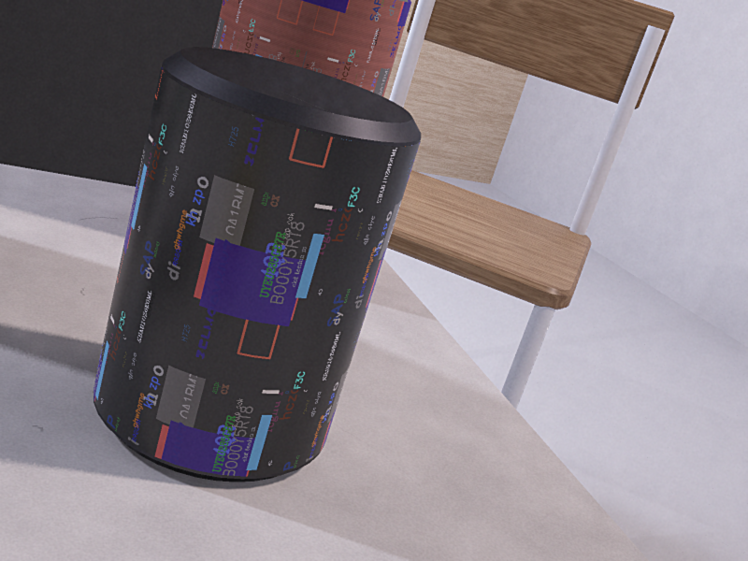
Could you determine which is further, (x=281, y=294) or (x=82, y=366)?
(x=82, y=366)

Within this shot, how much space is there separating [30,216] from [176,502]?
206mm

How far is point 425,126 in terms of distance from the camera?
381.5 cm

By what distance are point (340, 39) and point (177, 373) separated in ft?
0.643

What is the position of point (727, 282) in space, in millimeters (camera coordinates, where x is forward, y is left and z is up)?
(2967, -1166, -8)

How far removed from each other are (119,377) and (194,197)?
60 mm

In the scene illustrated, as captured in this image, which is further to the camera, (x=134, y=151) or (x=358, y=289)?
(x=134, y=151)

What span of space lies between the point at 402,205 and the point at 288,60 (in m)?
1.013

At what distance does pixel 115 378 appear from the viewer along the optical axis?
254 mm

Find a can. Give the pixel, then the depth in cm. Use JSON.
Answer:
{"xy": [248, 263], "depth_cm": 22.9}

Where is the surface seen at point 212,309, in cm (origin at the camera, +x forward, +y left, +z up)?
(23.4, 4.2, -0.7)

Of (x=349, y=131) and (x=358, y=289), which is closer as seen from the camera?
(x=349, y=131)

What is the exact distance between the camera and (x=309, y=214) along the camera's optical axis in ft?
0.746

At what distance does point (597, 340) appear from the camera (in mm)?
2516

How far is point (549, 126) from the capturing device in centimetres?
378.7

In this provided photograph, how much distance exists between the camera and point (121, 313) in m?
0.252

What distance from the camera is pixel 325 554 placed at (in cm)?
24.1

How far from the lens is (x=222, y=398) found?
0.243 meters
